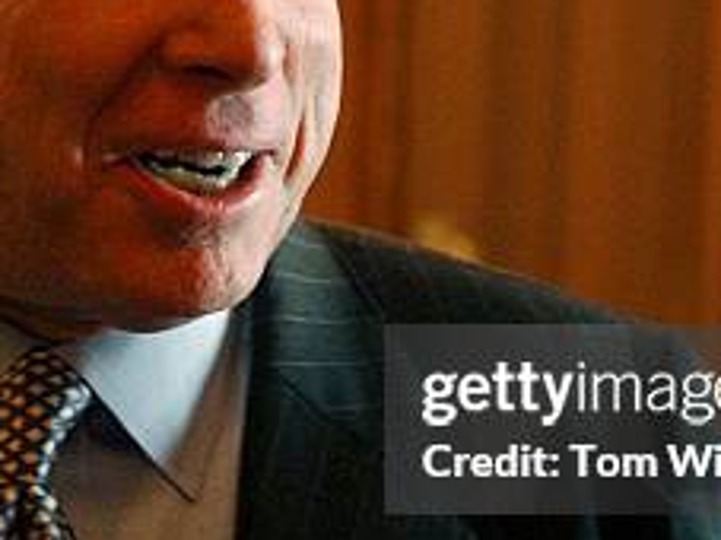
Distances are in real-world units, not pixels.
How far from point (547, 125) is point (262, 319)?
0.57 feet

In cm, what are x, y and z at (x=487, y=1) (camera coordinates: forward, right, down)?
(99, 6, -12)

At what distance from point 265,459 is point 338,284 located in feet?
0.28

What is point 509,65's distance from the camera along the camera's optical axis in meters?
0.99

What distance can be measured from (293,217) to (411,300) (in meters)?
0.07

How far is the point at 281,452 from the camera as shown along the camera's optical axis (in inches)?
34.3

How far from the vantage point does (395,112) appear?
0.98 meters

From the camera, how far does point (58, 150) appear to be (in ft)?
2.67

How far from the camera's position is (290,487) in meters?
0.87

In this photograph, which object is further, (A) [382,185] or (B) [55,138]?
(A) [382,185]

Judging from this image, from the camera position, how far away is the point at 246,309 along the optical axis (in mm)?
910

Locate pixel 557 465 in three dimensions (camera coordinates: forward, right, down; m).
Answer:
(0.87, 0.07, 0.07)

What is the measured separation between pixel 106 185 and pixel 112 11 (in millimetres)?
63

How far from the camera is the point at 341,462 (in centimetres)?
87

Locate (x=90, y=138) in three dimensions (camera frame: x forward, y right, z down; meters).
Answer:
(0.81, -0.10, -0.05)

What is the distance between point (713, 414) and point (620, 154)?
0.43 ft

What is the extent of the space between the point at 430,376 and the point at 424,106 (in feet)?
0.46

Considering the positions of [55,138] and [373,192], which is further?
[373,192]

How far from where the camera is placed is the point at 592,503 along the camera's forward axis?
873mm

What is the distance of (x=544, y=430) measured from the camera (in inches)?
34.2
